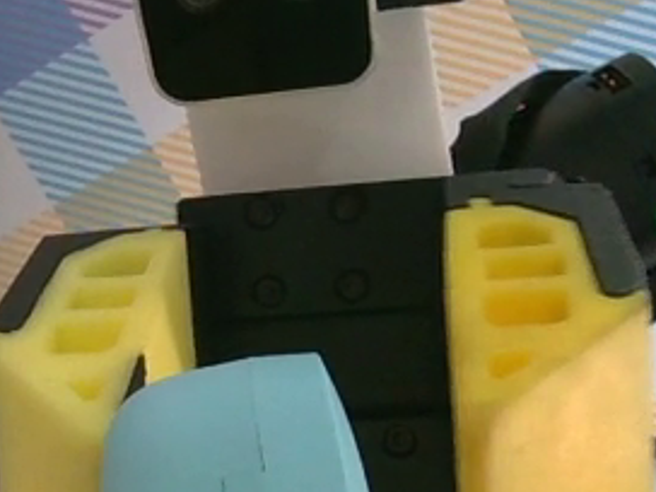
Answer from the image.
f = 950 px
Measured from the camera, the farther of pixel (536, 68) and pixel (596, 300) is pixel (536, 68).
Of pixel (649, 182) and pixel (3, 220), the one sitting further away is pixel (3, 220).
Pixel (232, 478) and pixel (3, 220) are 662 mm apart.
Of the two, pixel (652, 80) and pixel (232, 478), the farther is pixel (652, 80).
The distance from the camera to pixel (346, 461) is 87 mm.
